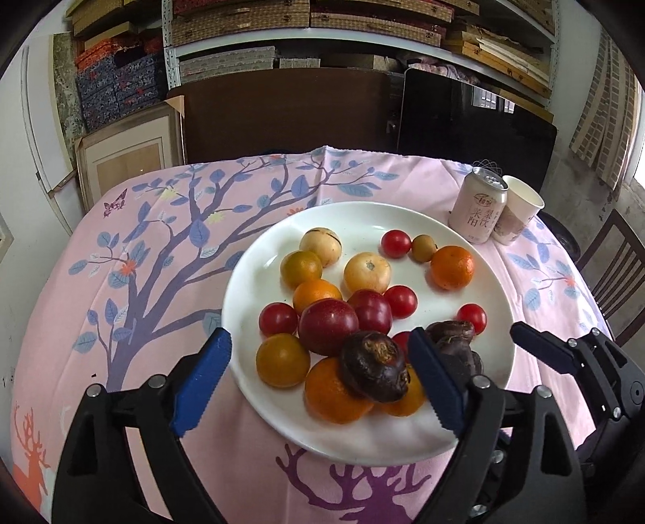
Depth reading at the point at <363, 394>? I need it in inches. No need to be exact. around 5in
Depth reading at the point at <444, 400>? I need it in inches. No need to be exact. around 3in
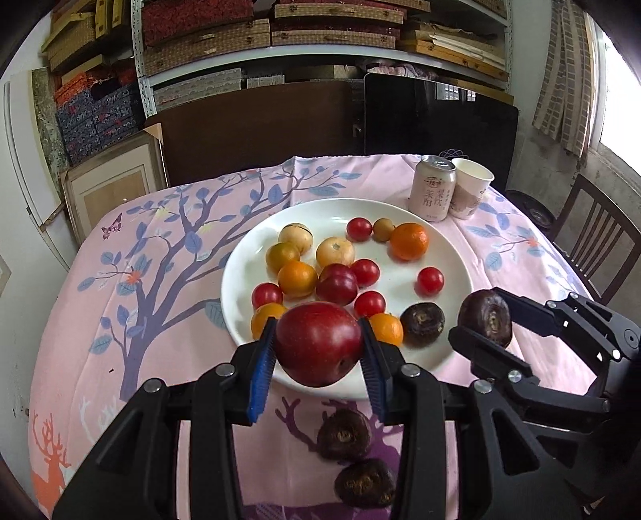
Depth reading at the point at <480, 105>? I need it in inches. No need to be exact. around 32in
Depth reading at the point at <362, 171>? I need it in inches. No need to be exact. around 18in
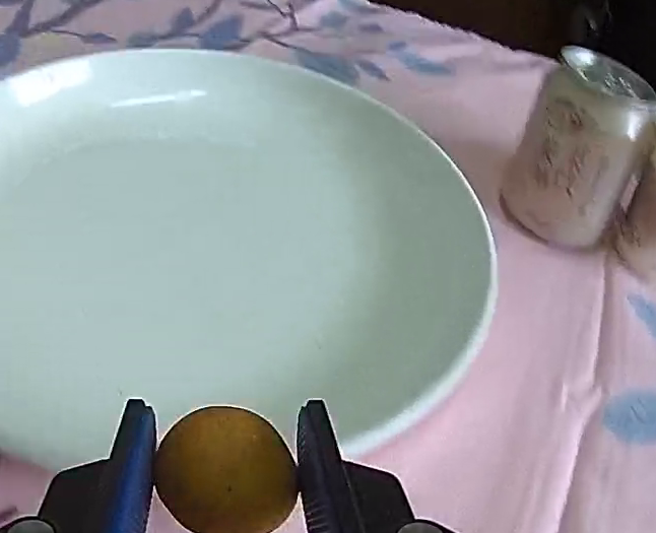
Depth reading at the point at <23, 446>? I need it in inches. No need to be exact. around 6in
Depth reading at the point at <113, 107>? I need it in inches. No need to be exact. around 12in
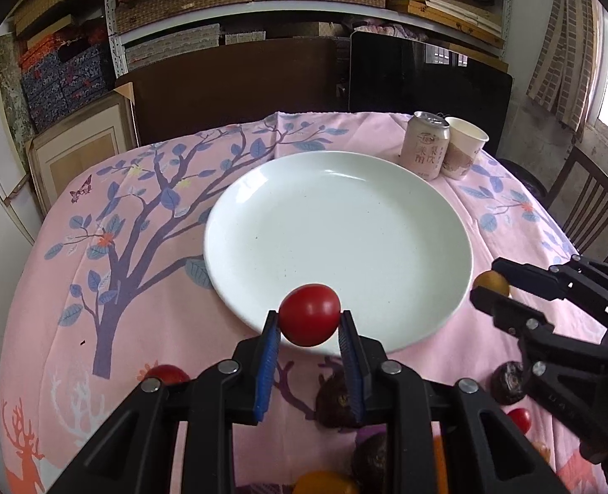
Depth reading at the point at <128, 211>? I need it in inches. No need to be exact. around 11in
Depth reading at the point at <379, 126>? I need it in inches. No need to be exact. around 18in
